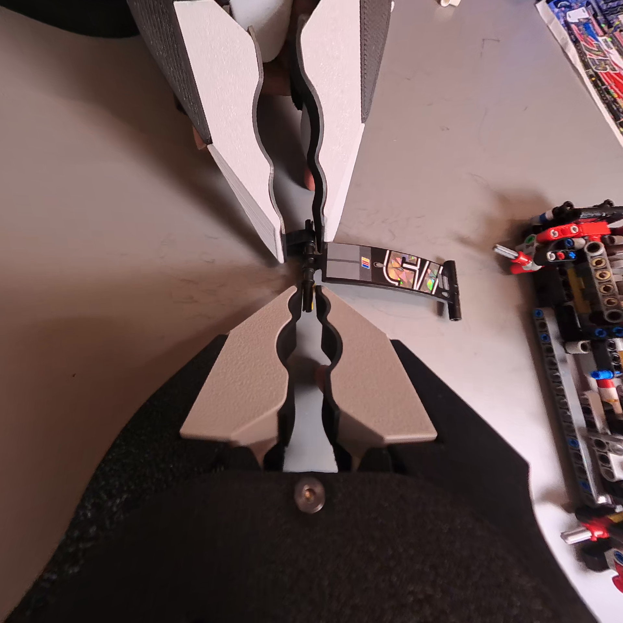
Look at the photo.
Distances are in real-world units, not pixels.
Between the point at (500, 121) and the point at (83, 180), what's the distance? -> 29.8 centimetres
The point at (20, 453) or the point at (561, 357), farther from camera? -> The point at (561, 357)
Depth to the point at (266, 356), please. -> 8.7 centimetres
